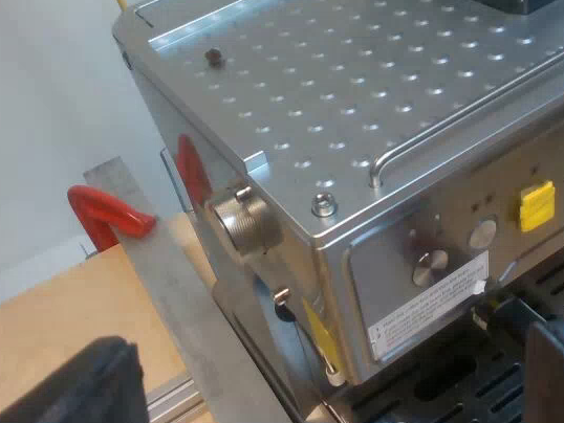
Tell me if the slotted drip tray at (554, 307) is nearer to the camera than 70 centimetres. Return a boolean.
true
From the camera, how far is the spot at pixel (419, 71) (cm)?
That's 29.7 centimetres.
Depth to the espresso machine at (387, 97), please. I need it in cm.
28.7 centimetres, roughly.
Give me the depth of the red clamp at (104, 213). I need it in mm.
Close to 724 millimetres.
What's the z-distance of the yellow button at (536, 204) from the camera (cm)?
Around 28.3 centimetres.
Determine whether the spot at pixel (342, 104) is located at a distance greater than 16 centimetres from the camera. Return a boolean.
true
